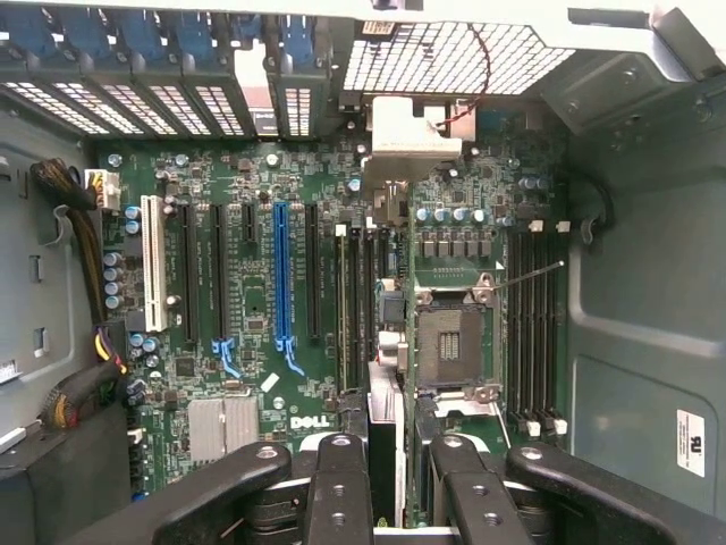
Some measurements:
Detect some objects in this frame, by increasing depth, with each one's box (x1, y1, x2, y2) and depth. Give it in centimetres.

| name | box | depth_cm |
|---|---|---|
| black cable bundle | [31, 159, 127, 428] | 22.4 |
| green motherboard | [99, 120, 566, 493] | 29.3 |

